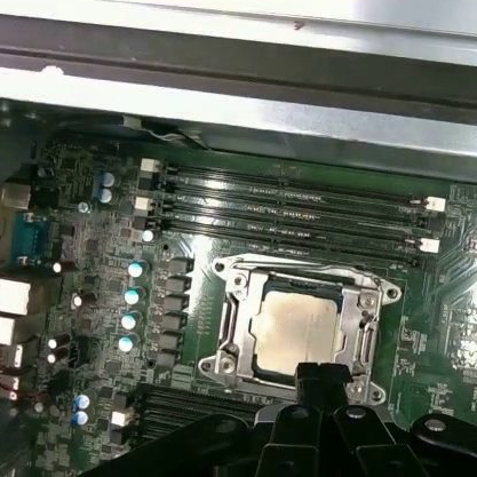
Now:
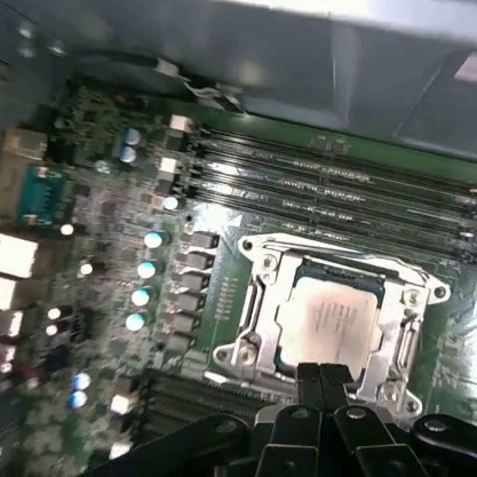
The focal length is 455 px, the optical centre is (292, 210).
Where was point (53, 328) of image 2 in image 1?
[52, 357]
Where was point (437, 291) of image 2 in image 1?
[390, 292]
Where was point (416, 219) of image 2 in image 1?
[366, 230]
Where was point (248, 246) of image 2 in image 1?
[220, 267]
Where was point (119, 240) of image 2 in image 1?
[105, 272]
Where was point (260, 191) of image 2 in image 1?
[226, 218]
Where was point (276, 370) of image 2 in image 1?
[254, 375]
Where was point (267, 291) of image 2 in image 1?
[240, 306]
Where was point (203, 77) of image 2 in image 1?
[165, 124]
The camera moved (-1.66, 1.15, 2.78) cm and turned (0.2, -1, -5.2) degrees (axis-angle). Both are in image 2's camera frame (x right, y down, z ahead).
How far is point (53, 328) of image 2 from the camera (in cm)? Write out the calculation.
Same point in image 1: (52, 357)
Lens distortion: small
With the camera's turn undone = (52, 357) rotated by (-0.2, 1, 5.2) degrees = (50, 336)
Parallax in y = 336 − 328 = 8 px, too small to triangulate
Estimated depth ≈ 22.4 cm
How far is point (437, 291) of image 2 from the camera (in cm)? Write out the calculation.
Same point in image 1: (390, 292)
Lens distortion: small
With the camera's turn undone = (390, 292) rotated by (-0.2, 1, 5.2) degrees = (390, 303)
Parallax in x = 390 − 437 = -47 px
Pixels from centre = 390 − 292 = 98 px
Depth = (focal length × move right − pixels from centre × move ahead) / parallax = (455 × (-1.66) − 98 × 2.78) / (-47) = (-755.3 − 272.44) / (-47) = -1027.74 / (-47) = 21.9 cm
